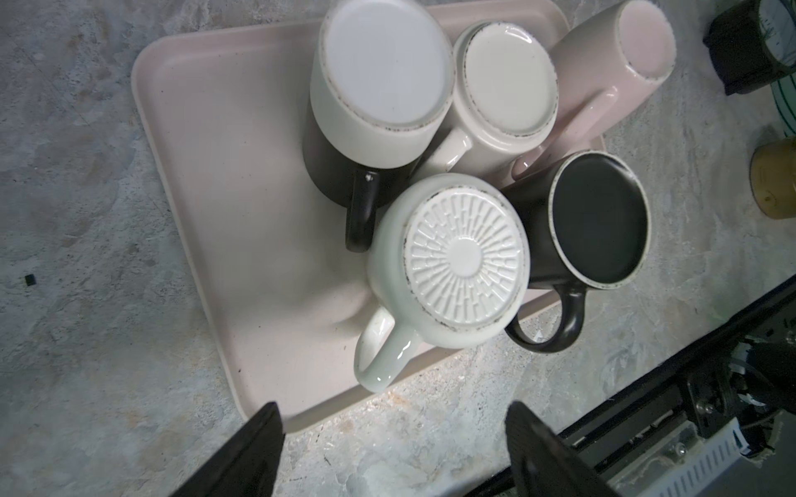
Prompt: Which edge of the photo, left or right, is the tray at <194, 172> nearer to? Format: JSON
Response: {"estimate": "left"}

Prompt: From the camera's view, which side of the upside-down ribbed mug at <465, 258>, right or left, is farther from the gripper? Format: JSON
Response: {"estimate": "right"}

